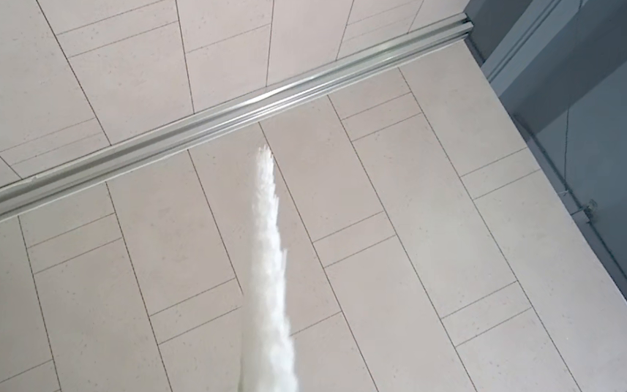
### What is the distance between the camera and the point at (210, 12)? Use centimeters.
54.9 centimeters

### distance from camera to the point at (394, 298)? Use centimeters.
72.4 centimeters

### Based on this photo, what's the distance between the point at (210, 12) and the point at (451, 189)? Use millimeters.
451 millimeters

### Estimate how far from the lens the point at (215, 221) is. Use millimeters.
710 millimeters

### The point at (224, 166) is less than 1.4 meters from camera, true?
Yes

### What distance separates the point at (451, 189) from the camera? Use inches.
31.2 inches

